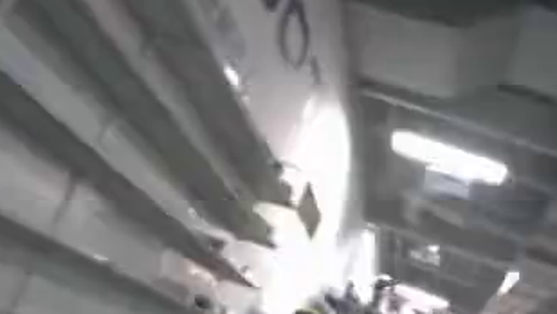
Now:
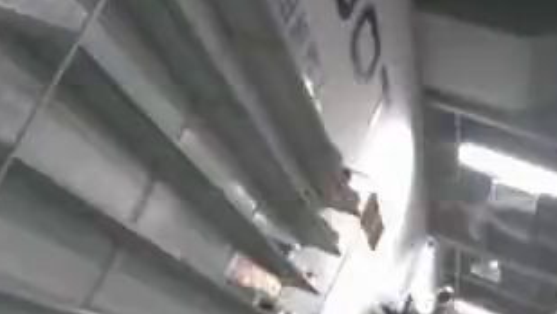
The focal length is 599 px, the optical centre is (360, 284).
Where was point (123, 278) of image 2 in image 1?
[46, 286]
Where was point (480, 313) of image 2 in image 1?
[423, 295]
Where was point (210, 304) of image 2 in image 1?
[142, 304]
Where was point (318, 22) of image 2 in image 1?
[243, 14]
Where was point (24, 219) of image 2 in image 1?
out of view
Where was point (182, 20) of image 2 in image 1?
[93, 22]
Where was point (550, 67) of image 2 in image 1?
[477, 56]
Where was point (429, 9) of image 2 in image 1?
out of view
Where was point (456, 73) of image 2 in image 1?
[387, 62]
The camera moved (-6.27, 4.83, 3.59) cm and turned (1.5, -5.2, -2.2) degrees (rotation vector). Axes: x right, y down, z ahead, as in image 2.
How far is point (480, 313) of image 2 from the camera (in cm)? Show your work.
Match in image 1: (423, 295)
Lens distortion: small
With the camera's turn undone = (423, 295) rotated by (-1.5, 5.2, 2.2) degrees = (478, 314)
Disparity in x = 478 - 480 = -2 px, too small to triangulate
Depth: about 869.1 cm
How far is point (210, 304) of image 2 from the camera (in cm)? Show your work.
Match in image 1: (142, 304)
Lens distortion: small
With the camera's turn undone = (142, 304) rotated by (-1.5, 5.2, 2.2) degrees = (201, 312)
Disparity in x = 201 - 210 = -9 px, too small to triangulate
Depth: about 357.0 cm
